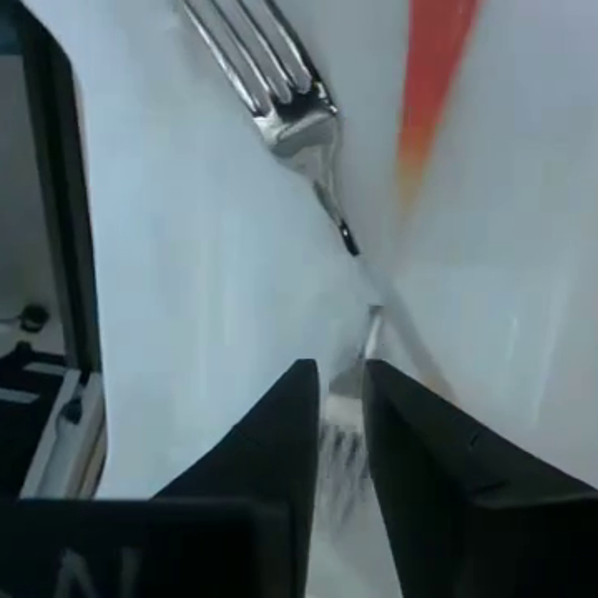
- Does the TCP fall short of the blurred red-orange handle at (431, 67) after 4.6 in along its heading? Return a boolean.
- False
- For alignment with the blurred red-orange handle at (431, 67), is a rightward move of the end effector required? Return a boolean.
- True
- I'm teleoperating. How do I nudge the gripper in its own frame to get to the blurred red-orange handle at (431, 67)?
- Right: 1.1 in, then up: 2.5 in, then forward: 2.9 in
